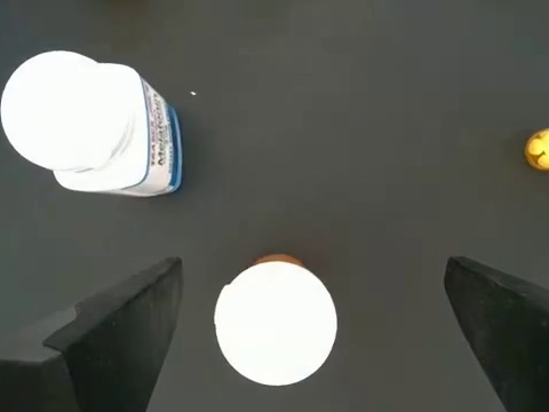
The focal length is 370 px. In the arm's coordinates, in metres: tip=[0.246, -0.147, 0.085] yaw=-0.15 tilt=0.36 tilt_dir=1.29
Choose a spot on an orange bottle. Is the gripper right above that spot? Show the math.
Orange bottle: at (276, 324)
Where the gripper would land: (302, 262)
Gap right in the picture ≈ -0.010 m
Gap up in the picture ≈ -0.022 m
Picture right, in the arm's axes = (cos(yaw), sin(yaw)) = (cos(-0.15), sin(-0.15)) = (0.989, -0.149)
Picture up, in the arm's axes = (-sin(yaw), cos(yaw)) = (0.149, 0.989)
Move = gap right × picture right + gap up × picture up = -0.010 × (0.989, -0.149) + (-0.022) × (0.149, 0.989) = (-0.013, -0.020) m
Goal = tip + move = (0.246, -0.147) + (-0.013, -0.020) = (0.233, -0.167) m
Length of the move = √((-0.013)² + (-0.020)²) = 0.024 m
Lined up (within 0.02 m)? 0.024 ≥ 0.02, so no
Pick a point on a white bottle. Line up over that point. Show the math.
White bottle: at (93, 124)
Where the gripper would land: (302, 262)
Gap right in the picture ≈ -0.069 m
Gap up in the picture ≈ 0.046 m
Picture right, in the arm's axes = (cos(yaw), sin(yaw)) = (cos(-0.15), sin(-0.15)) = (0.989, -0.149)
Picture up, in the arm's axes = (-sin(yaw), cos(yaw)) = (0.149, 0.989)
Move = gap right × picture right + gap up × picture up = -0.069 × (0.989, -0.149) + 0.046 × (0.149, 0.989) = (-0.061, 0.056) m
Goal = tip + move = (0.246, -0.147) + (-0.061, 0.056) = (0.185, -0.091) m
Length of the move = √((-0.061)² + 0.056²) = 0.083 m
Lined up to begin with (within 0.02 m)? 0.083 ≥ 0.02, so no
